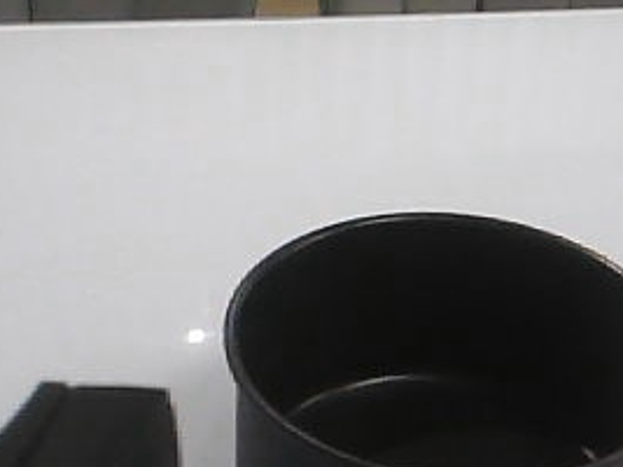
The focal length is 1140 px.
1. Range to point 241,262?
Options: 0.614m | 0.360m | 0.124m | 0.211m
0.614m
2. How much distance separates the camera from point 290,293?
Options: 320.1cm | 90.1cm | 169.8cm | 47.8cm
47.8cm
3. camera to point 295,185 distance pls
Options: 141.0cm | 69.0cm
69.0cm
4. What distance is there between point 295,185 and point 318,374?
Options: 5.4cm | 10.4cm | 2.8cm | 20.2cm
20.2cm
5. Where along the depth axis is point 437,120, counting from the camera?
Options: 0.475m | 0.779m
0.779m
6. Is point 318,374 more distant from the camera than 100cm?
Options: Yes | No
No
